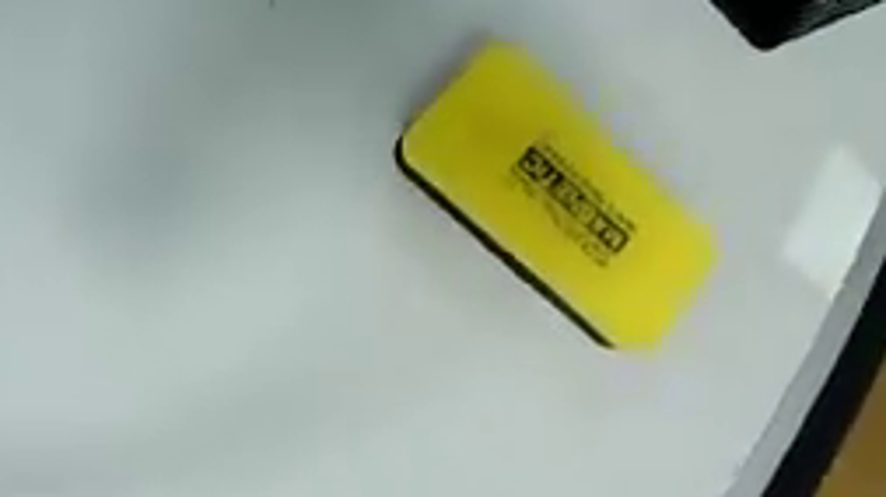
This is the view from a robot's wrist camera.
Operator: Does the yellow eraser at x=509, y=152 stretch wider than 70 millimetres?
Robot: No
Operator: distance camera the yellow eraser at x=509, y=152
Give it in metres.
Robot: It's 0.23 metres away.
